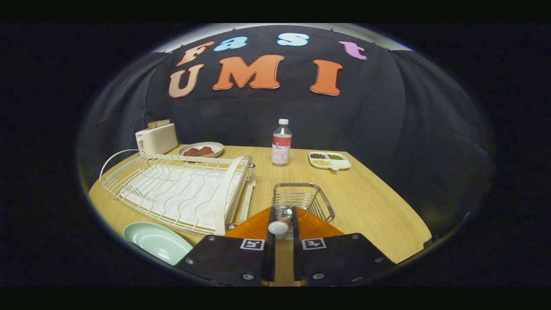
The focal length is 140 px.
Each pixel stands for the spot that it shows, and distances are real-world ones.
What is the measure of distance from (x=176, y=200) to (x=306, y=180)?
346mm

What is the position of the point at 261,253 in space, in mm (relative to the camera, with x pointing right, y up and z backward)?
(-10, -61, -63)

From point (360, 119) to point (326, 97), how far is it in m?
0.212

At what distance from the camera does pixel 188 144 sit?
0.721 metres

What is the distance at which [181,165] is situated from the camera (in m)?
0.419

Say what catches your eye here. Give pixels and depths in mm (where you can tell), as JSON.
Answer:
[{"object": "table", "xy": [370, 202], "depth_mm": 286}, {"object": "basket", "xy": [303, 200]}]

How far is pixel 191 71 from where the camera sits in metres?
0.523

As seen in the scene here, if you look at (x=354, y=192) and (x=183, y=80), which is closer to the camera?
(x=354, y=192)

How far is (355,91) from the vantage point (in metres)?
0.536

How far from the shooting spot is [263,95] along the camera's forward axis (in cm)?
58.9

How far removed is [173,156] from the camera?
33.9 centimetres

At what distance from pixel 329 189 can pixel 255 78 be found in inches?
24.26

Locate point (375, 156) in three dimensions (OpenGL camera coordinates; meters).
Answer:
(0.530, 0.024, -0.649)

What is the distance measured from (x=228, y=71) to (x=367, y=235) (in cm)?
86.1

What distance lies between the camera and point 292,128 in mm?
649

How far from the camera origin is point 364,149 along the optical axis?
2.116 ft

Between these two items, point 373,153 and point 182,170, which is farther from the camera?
point 373,153

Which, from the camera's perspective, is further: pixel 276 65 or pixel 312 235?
pixel 276 65
